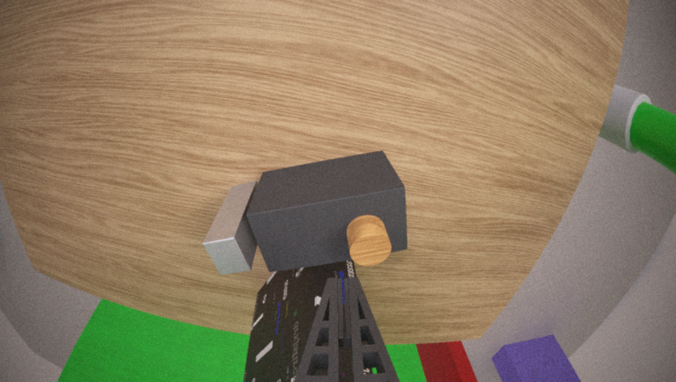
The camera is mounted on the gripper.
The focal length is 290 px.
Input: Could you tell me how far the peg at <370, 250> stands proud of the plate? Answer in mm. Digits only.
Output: 22
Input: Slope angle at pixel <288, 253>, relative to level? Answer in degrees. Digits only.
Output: 0
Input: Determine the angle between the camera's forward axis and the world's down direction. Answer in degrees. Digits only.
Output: 28
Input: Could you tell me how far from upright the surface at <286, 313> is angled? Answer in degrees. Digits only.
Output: 0
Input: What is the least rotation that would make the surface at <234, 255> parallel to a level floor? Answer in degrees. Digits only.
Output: 0
